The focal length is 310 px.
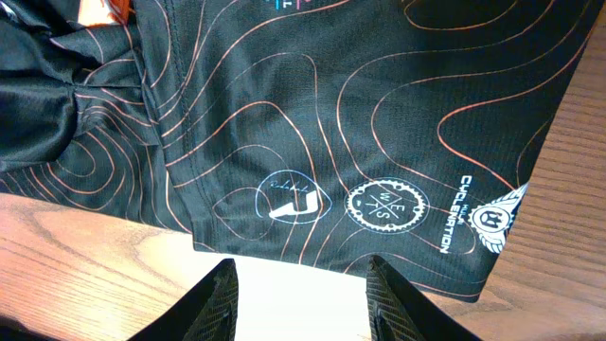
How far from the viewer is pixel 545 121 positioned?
0.145 m

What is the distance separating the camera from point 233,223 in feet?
0.674

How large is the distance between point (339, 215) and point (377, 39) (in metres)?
0.101

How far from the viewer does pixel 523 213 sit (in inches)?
6.64

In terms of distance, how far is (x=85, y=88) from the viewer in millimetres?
177

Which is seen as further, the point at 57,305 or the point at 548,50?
the point at 57,305

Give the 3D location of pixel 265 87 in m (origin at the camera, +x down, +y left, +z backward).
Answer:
(-0.044, 0.019, -0.168)

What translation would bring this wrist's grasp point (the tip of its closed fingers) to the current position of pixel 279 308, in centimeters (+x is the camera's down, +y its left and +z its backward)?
(7.3, 1.6, -14.3)

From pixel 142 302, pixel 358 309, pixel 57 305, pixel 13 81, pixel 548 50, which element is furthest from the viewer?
pixel 57 305

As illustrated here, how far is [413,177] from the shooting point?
166 mm

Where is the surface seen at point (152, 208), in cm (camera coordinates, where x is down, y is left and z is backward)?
(2.9, 10.8, -22.5)

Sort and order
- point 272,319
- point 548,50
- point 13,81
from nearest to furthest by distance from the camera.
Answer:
point 548,50 → point 13,81 → point 272,319

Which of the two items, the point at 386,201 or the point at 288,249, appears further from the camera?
the point at 288,249

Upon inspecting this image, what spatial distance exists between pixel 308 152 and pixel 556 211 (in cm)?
13.8

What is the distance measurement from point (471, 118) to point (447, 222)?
0.059 m

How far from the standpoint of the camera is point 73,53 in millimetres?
174

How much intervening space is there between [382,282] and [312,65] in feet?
0.379

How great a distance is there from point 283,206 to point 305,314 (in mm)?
97

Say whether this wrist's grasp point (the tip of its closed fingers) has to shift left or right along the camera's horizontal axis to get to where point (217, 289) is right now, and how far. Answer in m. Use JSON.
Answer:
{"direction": "left", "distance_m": 0.020}

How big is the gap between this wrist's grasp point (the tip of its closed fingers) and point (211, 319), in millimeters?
32

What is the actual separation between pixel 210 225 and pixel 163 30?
0.123m

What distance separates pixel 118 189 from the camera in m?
0.224

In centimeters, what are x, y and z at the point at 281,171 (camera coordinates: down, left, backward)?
(0.2, 1.1, -18.5)

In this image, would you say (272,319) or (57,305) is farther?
(57,305)

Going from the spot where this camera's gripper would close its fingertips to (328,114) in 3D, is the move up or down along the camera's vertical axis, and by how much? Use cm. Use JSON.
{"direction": "up", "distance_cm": 6.5}

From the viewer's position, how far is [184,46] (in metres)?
0.167

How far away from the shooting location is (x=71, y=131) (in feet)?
0.633
